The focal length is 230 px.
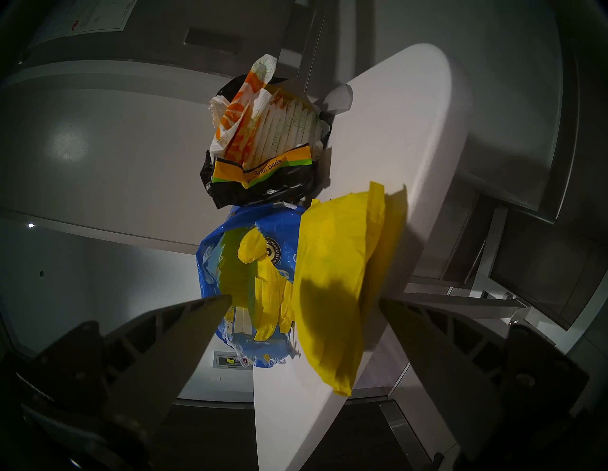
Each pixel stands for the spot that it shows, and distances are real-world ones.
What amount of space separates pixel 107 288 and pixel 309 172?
3.035m

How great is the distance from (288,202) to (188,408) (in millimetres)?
1326

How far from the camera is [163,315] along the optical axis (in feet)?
0.246

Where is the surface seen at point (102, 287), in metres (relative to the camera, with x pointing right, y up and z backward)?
(-2.216, -0.568, -2.217)

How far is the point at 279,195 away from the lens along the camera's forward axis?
0.694 ft

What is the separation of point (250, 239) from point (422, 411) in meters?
1.531

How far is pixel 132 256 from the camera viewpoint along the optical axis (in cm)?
217.1

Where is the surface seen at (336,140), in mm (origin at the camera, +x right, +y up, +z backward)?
(31, 89, -210)

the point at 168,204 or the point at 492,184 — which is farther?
the point at 168,204

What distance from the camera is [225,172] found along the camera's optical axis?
0.180 m

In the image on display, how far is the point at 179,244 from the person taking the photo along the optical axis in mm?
746

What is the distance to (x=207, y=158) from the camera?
0.225 meters

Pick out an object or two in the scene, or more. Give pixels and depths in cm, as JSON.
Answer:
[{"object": "black bag", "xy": [262, 188], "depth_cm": 20.7}, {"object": "white table", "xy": [411, 109], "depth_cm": 10.9}, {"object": "torn blue-and-yellow bag", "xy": [230, 263], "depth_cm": 23.0}]

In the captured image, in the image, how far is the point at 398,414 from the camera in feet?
4.225

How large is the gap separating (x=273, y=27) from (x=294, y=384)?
484mm

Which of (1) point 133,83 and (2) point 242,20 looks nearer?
(2) point 242,20

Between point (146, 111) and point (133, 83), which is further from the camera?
point (146, 111)

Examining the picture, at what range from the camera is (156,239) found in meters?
0.723
